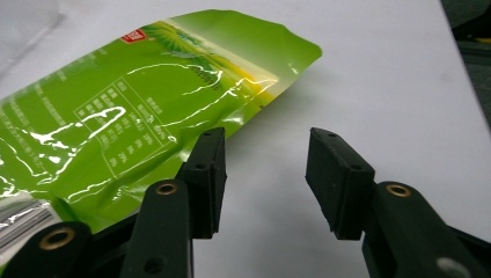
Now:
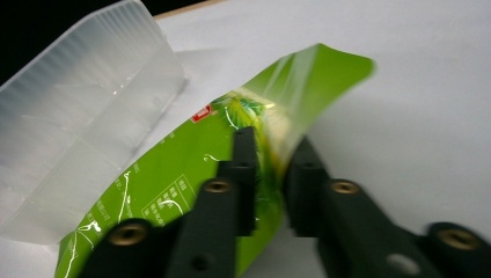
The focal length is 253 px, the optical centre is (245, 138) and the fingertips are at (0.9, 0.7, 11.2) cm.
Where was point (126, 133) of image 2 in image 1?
out of view
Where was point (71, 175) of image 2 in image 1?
out of view
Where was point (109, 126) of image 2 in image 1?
out of view
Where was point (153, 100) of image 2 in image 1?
[20, 29]
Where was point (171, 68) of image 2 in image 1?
[44, 2]
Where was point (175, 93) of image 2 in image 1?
[47, 26]
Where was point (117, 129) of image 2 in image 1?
out of view
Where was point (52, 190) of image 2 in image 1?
out of view
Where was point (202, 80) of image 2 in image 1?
[81, 17]
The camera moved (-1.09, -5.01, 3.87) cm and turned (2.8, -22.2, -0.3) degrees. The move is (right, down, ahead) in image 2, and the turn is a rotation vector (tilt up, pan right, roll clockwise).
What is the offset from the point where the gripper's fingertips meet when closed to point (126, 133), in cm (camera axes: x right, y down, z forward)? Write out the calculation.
Match in image 1: out of view, so can't triangulate
Depth by eye ≈ 23.5 cm
Right of the camera = (x − centre x) × depth / focal length = (126 − 245) × 23.5 / 253 = -11.1 cm
Down from the camera = (y − centre y) × depth / focal length = (133 − 138) × 23.5 / 253 = -0.5 cm
From the fingertips = (right, down, depth) − fingertips = (-11.1, -0.5, 23.5) − (0.9, 0.7, 11.2) = (-12.0, -1.2, 12.3) cm
Between the fingers? no
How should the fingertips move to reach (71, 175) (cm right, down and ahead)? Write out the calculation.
Match in image 1: out of view, so can't triangulate
Depth by eye ≈ 20.0 cm
Right of the camera = (x − centre x) × depth / focal length = (71 − 245) × 20.0 / 253 = -13.8 cm
Down from the camera = (y − centre y) × depth / focal length = (175 − 138) × 20.0 / 253 = 2.9 cm
From the fingertips = (right, down, depth) − fingertips = (-13.8, 2.9, 20.0) − (0.9, 0.7, 11.2) = (-14.7, 2.2, 8.8) cm
Between the fingers? no
